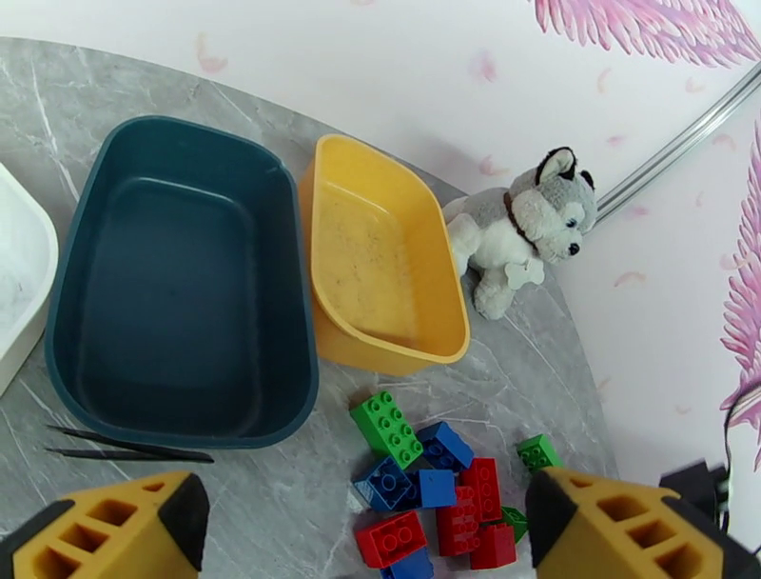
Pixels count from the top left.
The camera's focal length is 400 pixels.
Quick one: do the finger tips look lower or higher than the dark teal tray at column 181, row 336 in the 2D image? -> Lower.
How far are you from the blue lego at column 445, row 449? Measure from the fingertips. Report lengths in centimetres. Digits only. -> 25.3
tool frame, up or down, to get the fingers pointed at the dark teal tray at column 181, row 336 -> down
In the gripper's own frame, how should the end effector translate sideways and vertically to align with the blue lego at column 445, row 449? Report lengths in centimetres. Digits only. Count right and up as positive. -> (+6.3, -17.8)
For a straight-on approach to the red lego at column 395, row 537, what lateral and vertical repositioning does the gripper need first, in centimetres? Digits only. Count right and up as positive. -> (+1.6, -18.8)
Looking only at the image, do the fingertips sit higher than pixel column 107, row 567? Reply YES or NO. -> YES.
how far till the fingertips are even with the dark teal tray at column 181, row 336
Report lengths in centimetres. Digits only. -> 16.0
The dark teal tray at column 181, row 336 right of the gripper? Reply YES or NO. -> NO.
